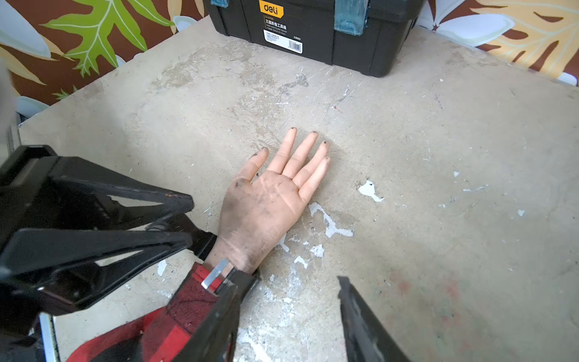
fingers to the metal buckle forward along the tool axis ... 6.3 centimetres
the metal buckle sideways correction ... 6.6 centimetres left
